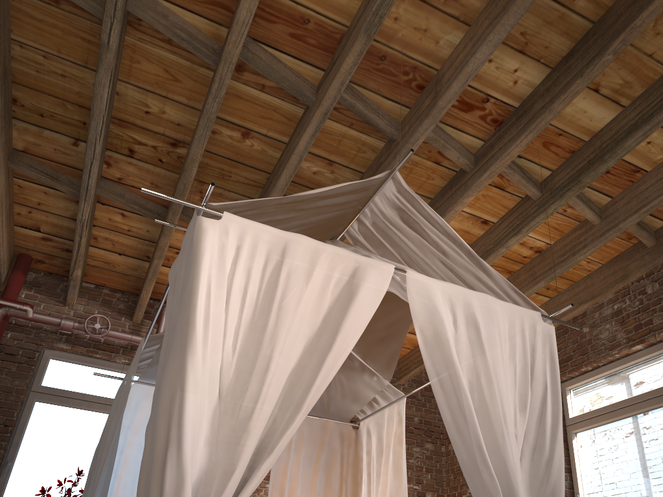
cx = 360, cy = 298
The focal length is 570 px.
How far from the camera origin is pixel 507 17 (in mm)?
2802

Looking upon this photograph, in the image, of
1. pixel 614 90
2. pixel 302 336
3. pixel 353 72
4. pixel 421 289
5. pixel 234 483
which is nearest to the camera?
pixel 234 483

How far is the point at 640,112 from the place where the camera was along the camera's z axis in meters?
3.43

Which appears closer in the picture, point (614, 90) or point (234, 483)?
point (234, 483)

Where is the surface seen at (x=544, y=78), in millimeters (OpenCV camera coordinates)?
(1090, -1300, 3384)

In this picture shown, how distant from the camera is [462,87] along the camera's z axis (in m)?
3.15

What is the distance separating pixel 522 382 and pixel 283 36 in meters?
2.28

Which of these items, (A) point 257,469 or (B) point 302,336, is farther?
(B) point 302,336

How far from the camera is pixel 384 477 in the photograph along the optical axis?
3.99 metres

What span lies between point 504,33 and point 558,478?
7.05 feet

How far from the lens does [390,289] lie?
3.58 meters

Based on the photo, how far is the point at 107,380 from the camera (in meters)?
5.24

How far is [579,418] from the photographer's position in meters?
4.92

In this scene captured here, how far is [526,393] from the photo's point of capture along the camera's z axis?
2626 mm

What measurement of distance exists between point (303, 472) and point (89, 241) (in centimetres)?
261

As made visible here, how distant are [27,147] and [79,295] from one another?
5.76ft

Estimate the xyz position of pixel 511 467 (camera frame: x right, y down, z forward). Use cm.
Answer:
(63, 70, 236)

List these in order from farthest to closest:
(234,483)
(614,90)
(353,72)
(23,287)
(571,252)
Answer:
(23,287)
(571,252)
(614,90)
(353,72)
(234,483)

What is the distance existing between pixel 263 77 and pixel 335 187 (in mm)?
1261

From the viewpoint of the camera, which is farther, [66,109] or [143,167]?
[143,167]

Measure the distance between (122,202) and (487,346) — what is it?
3049 millimetres

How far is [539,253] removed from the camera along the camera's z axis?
4857 mm

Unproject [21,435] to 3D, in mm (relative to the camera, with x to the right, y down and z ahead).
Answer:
(-2805, 1139, 4736)
